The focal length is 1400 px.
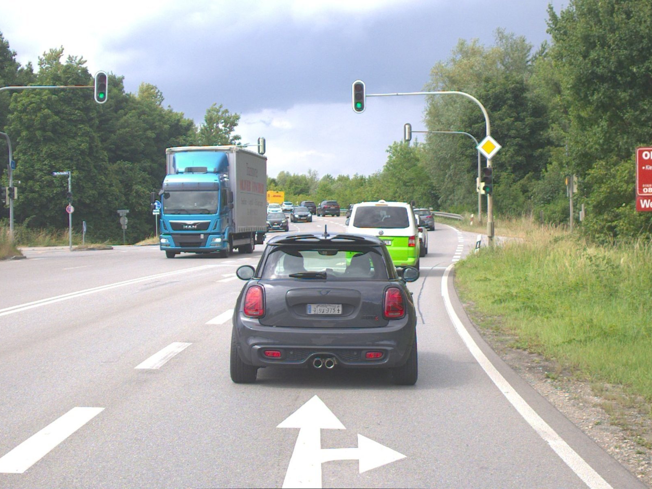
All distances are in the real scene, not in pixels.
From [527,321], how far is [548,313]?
0.53 meters

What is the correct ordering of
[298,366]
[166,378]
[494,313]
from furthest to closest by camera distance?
1. [494,313]
2. [166,378]
3. [298,366]

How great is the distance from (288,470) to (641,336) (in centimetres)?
844

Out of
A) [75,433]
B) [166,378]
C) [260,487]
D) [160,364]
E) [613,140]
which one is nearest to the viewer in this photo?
[260,487]

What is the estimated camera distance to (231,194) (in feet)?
166

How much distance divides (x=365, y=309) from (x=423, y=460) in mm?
3010

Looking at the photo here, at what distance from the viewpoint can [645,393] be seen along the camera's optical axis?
12.4m

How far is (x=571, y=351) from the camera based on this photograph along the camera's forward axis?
16.2m

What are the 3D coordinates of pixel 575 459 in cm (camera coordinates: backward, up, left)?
(-910, -139, -162)

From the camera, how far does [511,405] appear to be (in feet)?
38.8

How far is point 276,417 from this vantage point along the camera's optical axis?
10.9m

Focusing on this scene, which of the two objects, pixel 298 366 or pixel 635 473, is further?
pixel 298 366

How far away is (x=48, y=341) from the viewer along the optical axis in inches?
673

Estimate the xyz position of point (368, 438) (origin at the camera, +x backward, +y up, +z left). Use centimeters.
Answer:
(-991, -137, -30)

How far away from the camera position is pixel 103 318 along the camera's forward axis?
20.7 metres

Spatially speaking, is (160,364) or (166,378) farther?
(160,364)

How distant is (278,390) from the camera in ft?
41.2

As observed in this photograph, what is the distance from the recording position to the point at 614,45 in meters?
41.4

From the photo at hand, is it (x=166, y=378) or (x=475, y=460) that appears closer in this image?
(x=475, y=460)

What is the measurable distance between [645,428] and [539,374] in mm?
3815

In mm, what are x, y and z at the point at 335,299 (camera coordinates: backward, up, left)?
(-12179, -477, -82)

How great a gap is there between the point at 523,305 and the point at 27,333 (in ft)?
29.1

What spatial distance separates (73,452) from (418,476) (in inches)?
90.2
